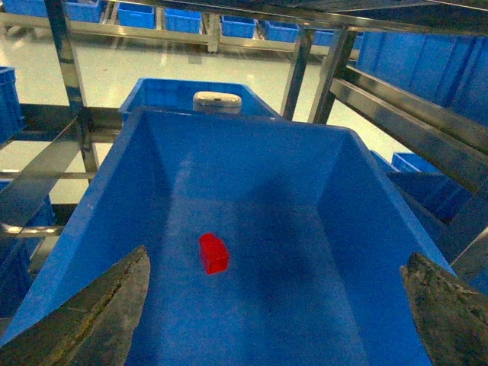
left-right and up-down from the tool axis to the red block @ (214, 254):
left: 6.4 centimetres, down: 23.5 centimetres
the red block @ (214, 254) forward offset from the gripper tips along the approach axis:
26.1 centimetres
